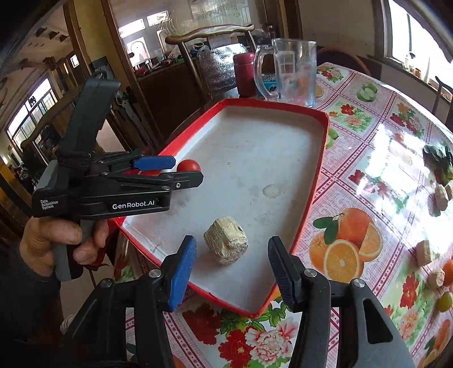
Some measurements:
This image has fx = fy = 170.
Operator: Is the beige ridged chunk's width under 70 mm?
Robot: Yes.
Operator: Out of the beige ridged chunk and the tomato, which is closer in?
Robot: The beige ridged chunk.
